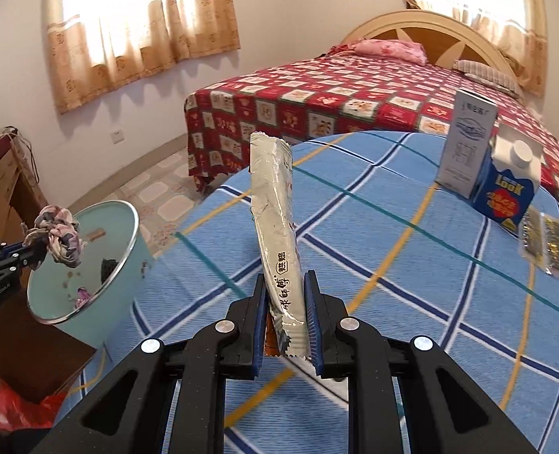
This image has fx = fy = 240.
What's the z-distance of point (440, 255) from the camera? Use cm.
Point (440, 255) sits about 19.0 centimeters away.
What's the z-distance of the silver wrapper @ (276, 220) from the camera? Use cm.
The silver wrapper @ (276, 220) sits about 13.0 centimeters away.
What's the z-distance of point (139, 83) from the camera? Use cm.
Point (139, 83) sits about 129.5 centimeters away.
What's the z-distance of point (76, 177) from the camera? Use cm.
Point (76, 177) sits about 121.5 centimeters away.
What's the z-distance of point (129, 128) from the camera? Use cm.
Point (129, 128) sits about 141.0 centimeters away.
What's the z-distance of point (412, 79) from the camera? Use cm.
Point (412, 79) sits about 85.2 centimeters away.
